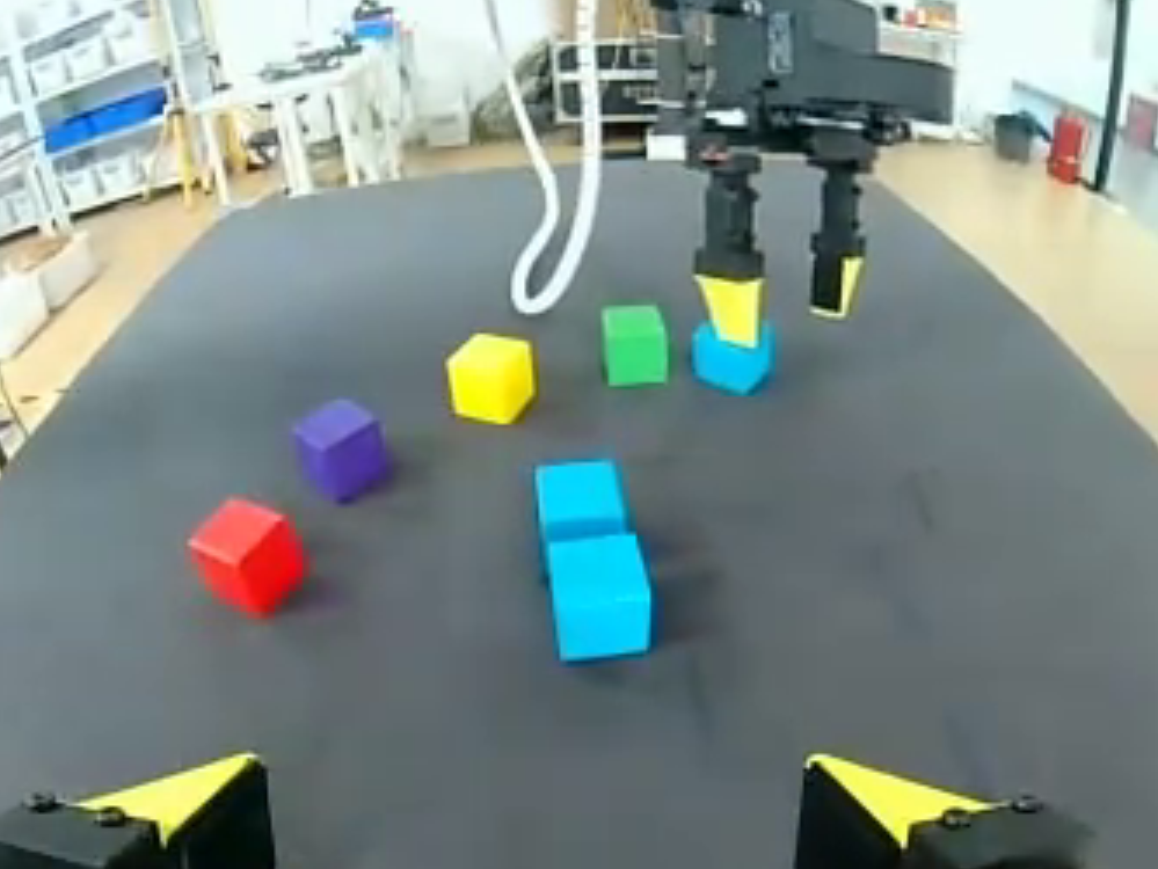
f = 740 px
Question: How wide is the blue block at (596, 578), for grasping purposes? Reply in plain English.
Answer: Roughly 3.0 cm.

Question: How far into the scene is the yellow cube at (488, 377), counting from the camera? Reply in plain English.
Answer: Its depth is about 33.7 cm.

